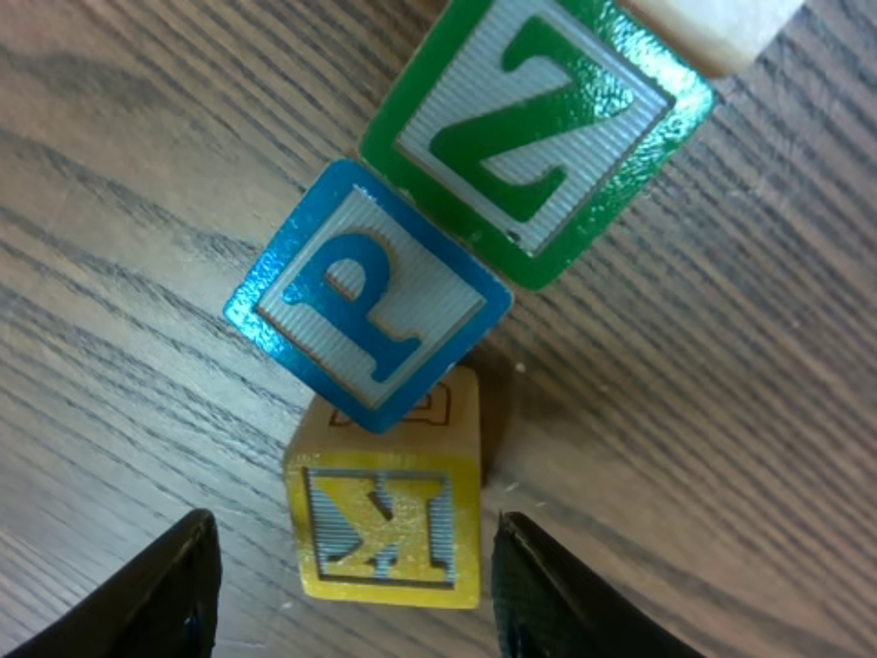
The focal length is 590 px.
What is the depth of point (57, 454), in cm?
14.1
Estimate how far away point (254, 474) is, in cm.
13.1
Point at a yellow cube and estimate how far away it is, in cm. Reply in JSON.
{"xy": [384, 487], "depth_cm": 8.9}
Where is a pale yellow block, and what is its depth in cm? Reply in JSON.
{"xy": [720, 30], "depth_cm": 6.1}
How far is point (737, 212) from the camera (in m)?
0.094
